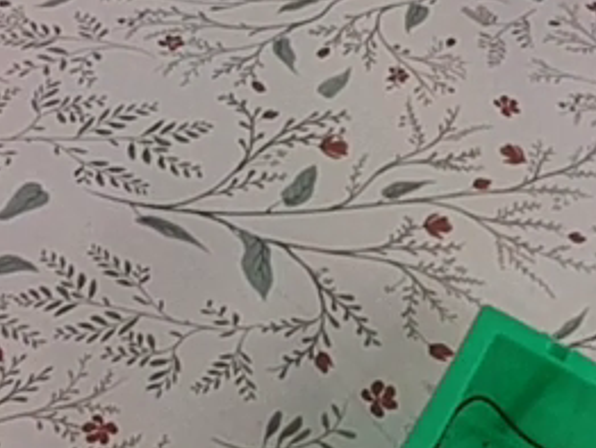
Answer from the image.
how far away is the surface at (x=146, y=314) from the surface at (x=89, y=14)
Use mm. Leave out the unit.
222
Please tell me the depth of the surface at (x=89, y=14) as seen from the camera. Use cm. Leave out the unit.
48.2
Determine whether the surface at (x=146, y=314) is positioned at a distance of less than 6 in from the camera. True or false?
False
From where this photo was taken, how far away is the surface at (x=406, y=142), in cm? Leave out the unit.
44.0
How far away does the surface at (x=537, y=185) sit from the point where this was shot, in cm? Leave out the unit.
43.0
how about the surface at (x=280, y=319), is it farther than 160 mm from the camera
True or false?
True
